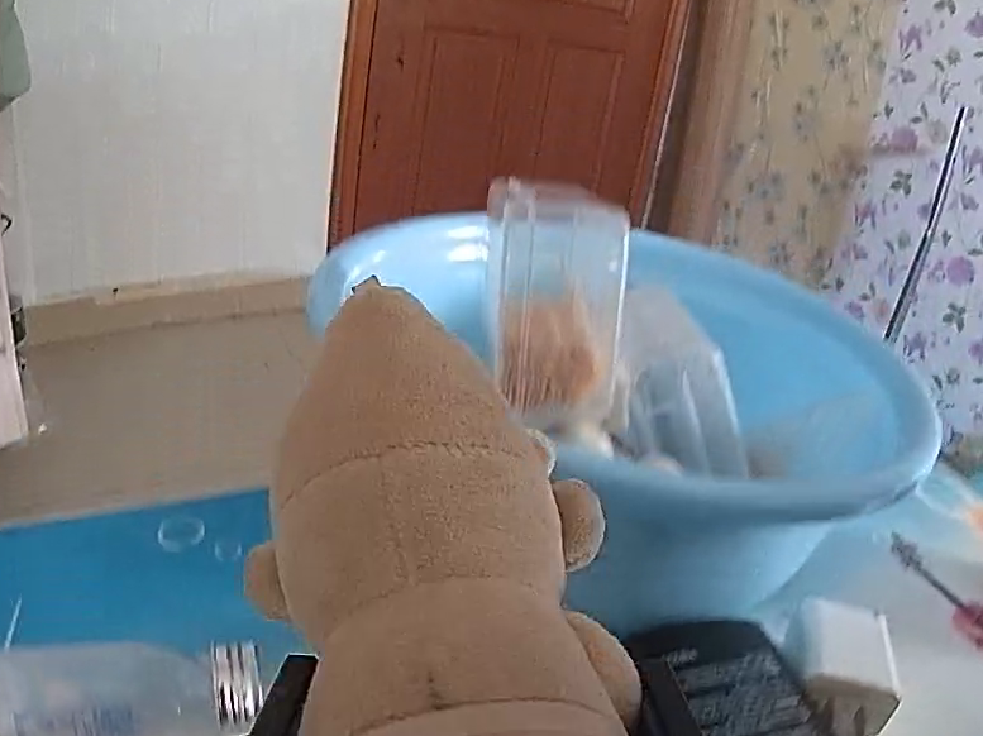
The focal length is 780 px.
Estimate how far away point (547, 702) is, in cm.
8.3
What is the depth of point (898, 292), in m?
1.460
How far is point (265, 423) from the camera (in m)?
1.331
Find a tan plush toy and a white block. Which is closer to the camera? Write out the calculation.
Tan plush toy: pixel (453, 641), depth ≈ 8.9 cm
White block: pixel (846, 655), depth ≈ 24.4 cm
Depths: 8.9 < 24.4
Closer to the camera: tan plush toy
